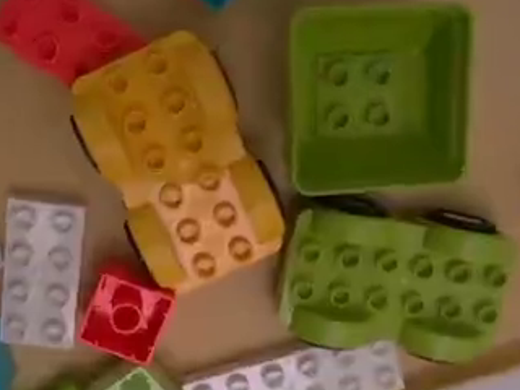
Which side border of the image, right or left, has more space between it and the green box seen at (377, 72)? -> left
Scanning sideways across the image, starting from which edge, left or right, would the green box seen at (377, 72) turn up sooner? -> right
